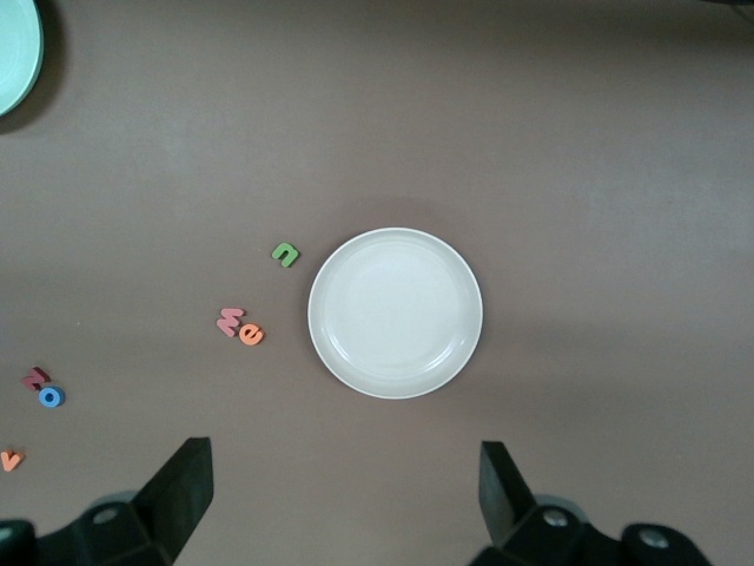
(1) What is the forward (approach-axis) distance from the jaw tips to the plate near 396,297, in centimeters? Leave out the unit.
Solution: 37.2
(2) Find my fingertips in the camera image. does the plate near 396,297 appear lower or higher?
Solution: higher
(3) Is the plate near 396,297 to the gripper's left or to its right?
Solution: right
